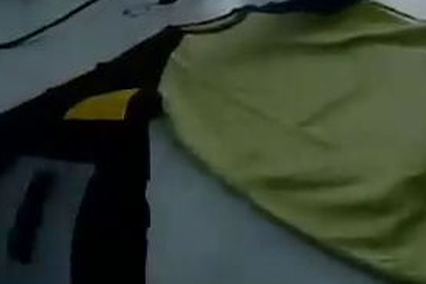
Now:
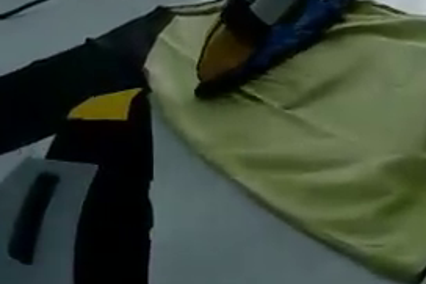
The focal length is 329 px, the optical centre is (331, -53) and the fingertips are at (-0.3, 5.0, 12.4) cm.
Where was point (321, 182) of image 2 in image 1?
[338, 201]
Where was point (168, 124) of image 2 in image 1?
[183, 147]
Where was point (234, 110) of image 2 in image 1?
[249, 130]
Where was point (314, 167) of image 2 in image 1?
[329, 185]
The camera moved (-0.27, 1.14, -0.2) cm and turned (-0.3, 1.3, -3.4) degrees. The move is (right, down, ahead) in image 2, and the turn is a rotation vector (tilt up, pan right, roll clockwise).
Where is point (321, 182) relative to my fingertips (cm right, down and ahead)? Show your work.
In image 1: (338, 201)
Lens distortion: too large to triangulate
Depth ≈ 14.5 cm
Right of the camera ≈ -0.5 cm
Down from the camera ≈ 12.7 cm
Offset = (right, down, depth) − fingertips = (-0.5, 12.7, 14.5) − (-0.3, 5.0, 12.4) = (-0.2, 7.7, 2.1) cm
If I closed now, would that point be between the fingertips? no
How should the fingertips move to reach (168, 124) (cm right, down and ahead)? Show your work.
In image 1: (183, 147)
Lens distortion: too large to triangulate
Depth ≈ 18.4 cm
Right of the camera ≈ -11.4 cm
Down from the camera ≈ 12.3 cm
Offset = (right, down, depth) − fingertips = (-11.4, 12.3, 18.4) − (-0.3, 5.0, 12.4) = (-11.1, 7.3, 6.0) cm
If I closed now, would that point be between the fingertips? no
